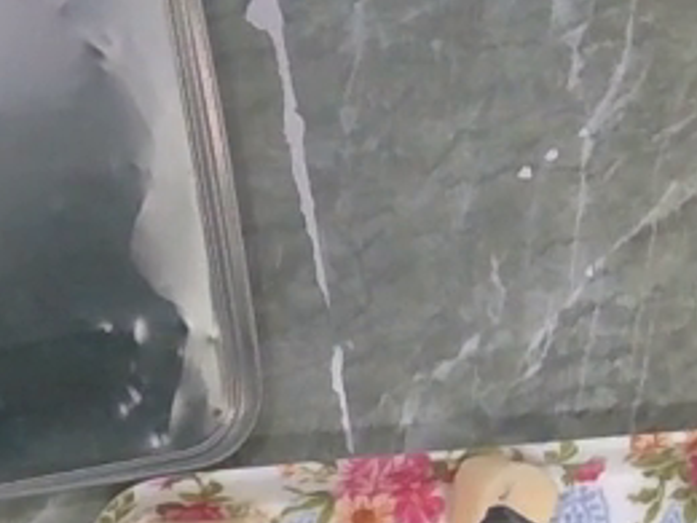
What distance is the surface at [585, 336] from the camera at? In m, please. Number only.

0.358

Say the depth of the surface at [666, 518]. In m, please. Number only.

0.351

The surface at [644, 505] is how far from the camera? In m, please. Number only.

0.350

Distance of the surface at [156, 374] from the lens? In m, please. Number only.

0.310

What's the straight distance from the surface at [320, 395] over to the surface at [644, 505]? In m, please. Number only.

0.104

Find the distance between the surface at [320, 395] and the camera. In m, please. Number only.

0.328

